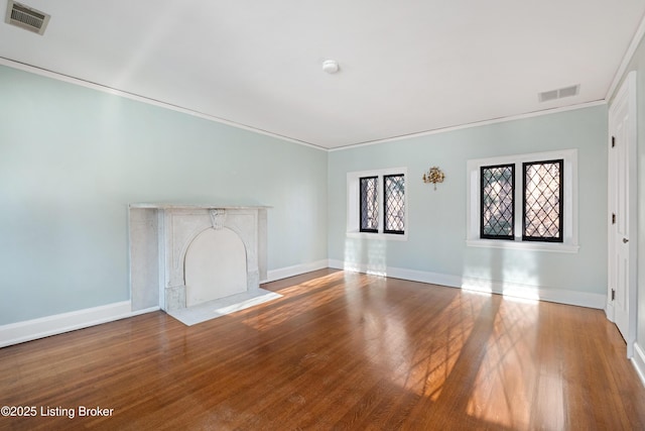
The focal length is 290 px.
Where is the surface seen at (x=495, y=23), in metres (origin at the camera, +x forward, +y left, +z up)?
(2.23, -1.31, 1.46)

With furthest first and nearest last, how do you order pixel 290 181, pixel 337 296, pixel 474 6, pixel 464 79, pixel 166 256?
pixel 290 181 → pixel 337 296 → pixel 166 256 → pixel 464 79 → pixel 474 6

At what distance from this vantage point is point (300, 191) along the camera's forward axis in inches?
236

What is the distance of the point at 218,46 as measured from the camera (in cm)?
256

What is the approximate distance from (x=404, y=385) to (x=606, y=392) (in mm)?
1397

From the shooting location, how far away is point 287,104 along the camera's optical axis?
3.92 metres

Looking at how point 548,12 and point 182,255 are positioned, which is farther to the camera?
point 182,255

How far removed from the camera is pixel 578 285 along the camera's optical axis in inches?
154

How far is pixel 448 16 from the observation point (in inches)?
84.6

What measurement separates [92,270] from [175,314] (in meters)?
1.05

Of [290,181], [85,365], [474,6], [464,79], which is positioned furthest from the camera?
[290,181]

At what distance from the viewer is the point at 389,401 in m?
2.00

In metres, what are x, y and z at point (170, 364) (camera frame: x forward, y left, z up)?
(2.49, 1.29, -1.27)

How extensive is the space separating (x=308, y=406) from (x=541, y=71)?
372cm

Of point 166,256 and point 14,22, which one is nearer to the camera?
point 14,22

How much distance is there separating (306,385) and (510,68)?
3442 millimetres

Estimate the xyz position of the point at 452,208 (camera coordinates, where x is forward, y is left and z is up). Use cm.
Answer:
(494, -218, 12)

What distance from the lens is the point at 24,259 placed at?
9.51ft

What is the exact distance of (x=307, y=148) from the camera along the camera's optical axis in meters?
6.15

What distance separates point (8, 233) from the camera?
9.24ft

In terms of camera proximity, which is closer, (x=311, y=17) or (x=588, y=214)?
(x=311, y=17)

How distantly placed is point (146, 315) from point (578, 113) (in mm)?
6146

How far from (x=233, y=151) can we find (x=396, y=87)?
273 centimetres
